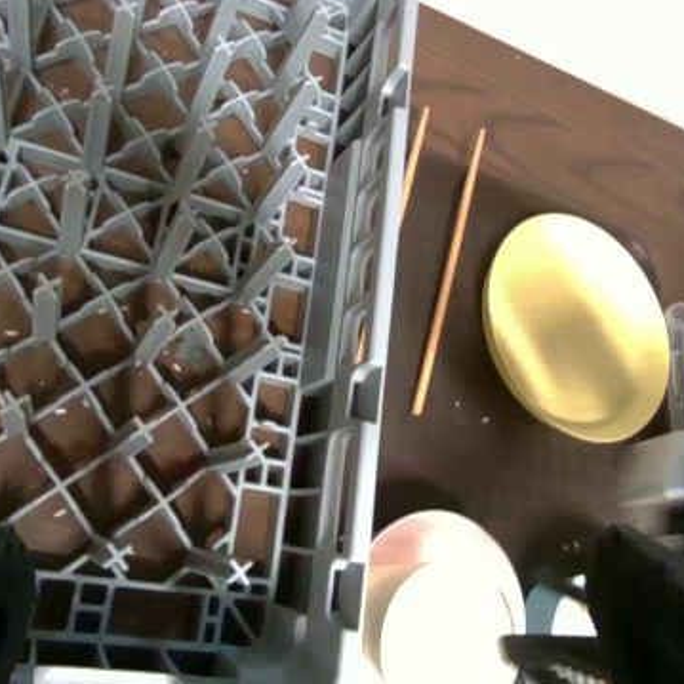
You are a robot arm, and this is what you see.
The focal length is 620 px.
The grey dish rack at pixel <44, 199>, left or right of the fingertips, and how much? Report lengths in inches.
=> 5.8 left
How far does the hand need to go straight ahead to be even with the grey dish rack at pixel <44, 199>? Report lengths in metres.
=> 0.280
